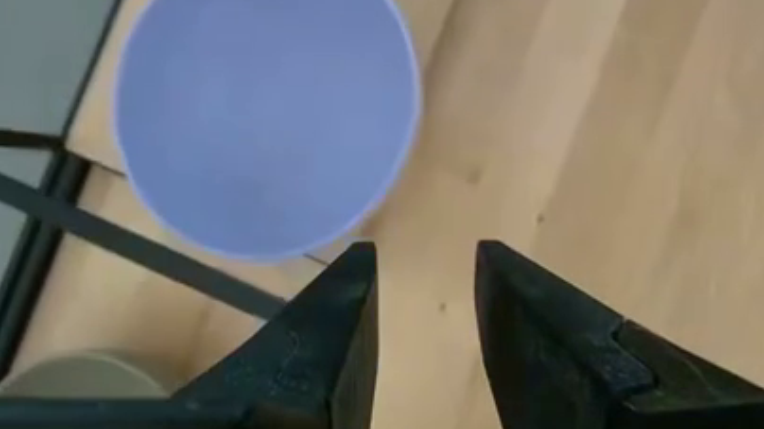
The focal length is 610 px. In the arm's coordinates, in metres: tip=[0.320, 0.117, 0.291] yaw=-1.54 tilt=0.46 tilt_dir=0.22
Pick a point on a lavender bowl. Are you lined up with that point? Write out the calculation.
Lavender bowl: at (265, 97)
Spot straight below the gripper: (440, 232)
Gap right in the image ≈ -0.089 m
Gap up in the image ≈ 0.072 m
Image right, in the arm's axes = (cos(yaw), sin(yaw)) = (cos(-1.54), sin(-1.54)) = (0.031, -1.000)
Image up, in the arm's axes = (-sin(yaw), cos(yaw)) = (1.000, 0.031)
Move = gap right × image right + gap up × image up = -0.089 × (0.031, -1.000) + 0.072 × (1.000, 0.031) = (0.069, 0.091) m
New position = tip + move = (0.320, 0.117) + (0.069, 0.091) = (0.389, 0.208) m
Distance to move = √(0.069² + 0.091²) = 0.114 m
Lined up (within 0.02 m)? 0.114 ≥ 0.02, so no
